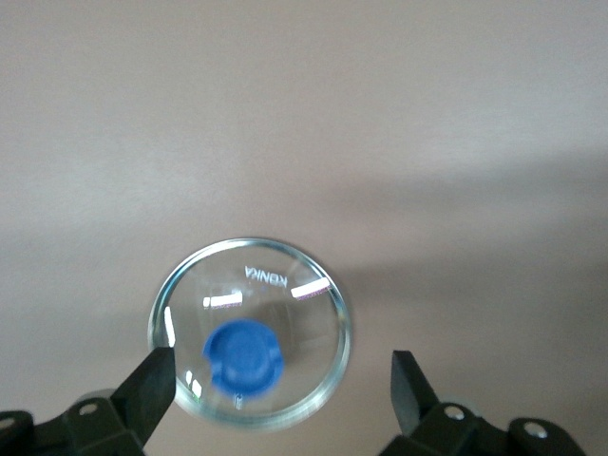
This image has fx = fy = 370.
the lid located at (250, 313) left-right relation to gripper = Left
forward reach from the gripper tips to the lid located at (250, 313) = 6.1 inches
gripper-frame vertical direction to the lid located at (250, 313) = Down
